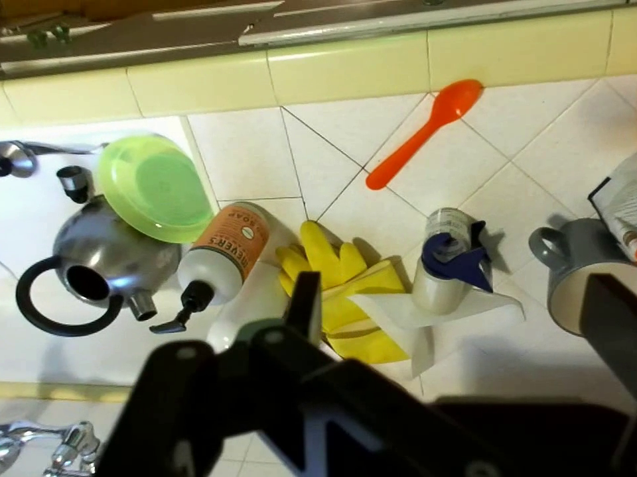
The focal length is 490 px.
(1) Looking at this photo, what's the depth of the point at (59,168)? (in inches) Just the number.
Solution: 32.7
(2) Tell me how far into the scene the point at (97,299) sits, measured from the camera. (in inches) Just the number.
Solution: 31.8
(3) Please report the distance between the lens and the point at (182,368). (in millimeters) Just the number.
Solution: 105
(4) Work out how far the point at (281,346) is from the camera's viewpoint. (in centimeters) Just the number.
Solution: 11.2
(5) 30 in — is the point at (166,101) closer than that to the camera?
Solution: Yes
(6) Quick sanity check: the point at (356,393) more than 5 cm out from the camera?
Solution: Yes
